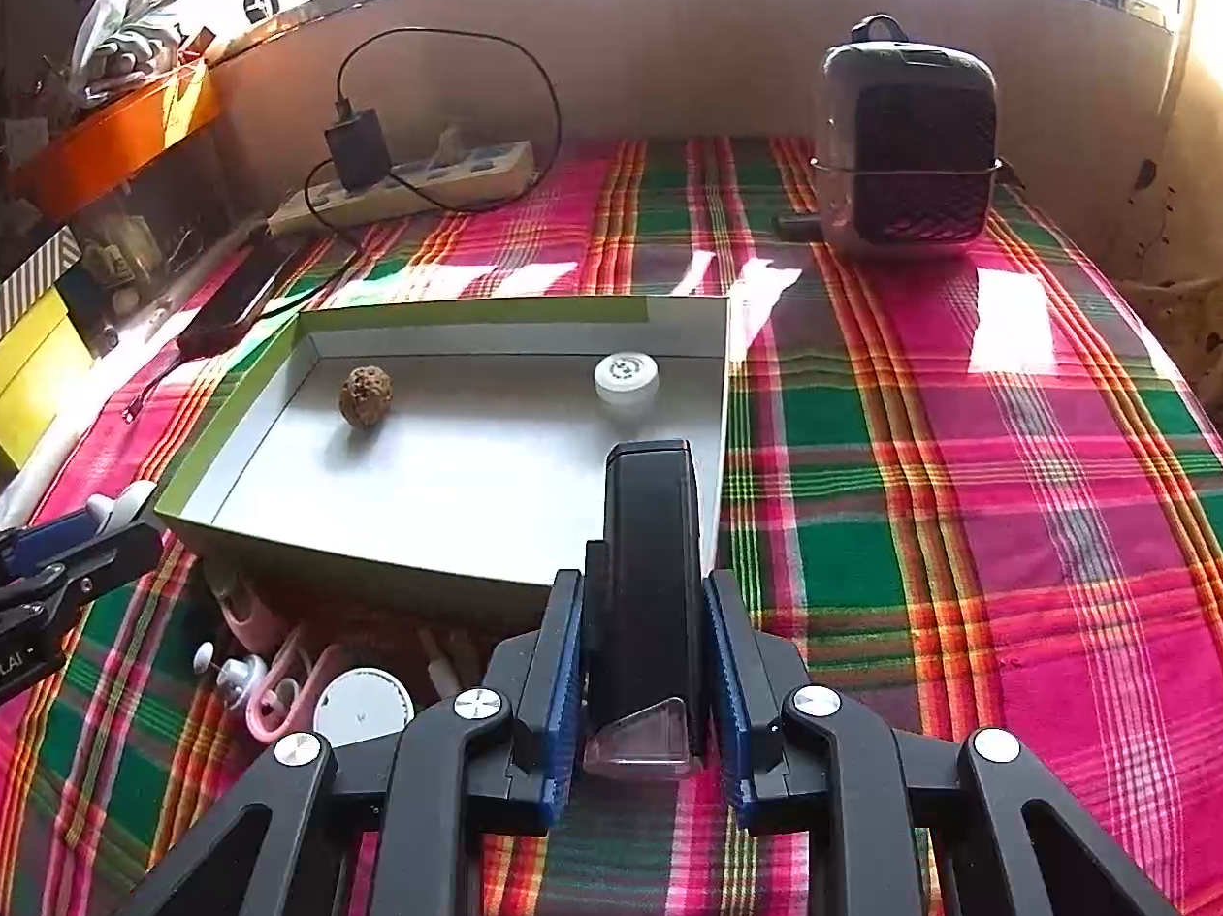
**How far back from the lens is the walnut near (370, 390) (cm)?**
25.9 centimetres.

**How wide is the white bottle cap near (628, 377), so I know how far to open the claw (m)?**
0.026 metres.

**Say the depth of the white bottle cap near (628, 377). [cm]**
24.9 centimetres.

